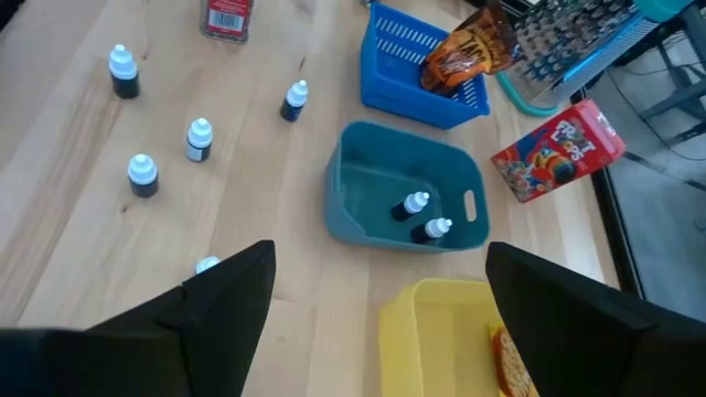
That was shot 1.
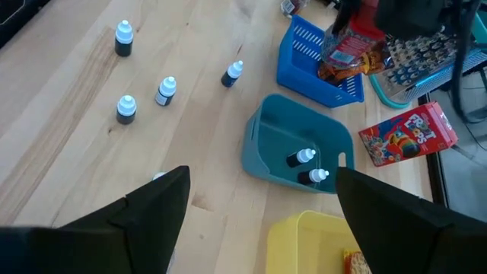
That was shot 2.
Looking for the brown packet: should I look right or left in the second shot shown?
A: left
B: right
B
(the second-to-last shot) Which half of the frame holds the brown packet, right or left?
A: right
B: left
A
